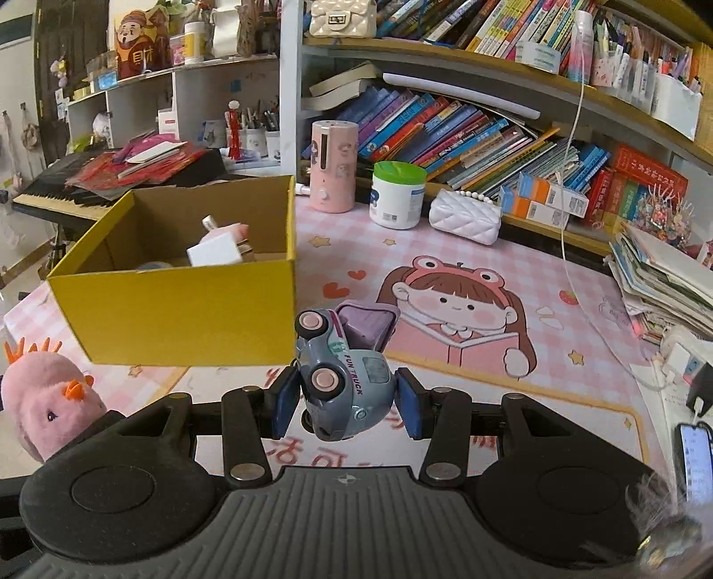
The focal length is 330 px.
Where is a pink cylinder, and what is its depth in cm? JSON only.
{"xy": [333, 173], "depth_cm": 54.7}
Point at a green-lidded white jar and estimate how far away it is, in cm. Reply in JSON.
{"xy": [399, 184], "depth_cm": 50.4}
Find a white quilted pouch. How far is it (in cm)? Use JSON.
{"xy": [469, 218], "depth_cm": 51.0}
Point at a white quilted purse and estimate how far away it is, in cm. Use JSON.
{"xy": [338, 18], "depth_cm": 44.7}
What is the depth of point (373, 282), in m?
0.431
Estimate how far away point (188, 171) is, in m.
0.661
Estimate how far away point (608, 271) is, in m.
0.509
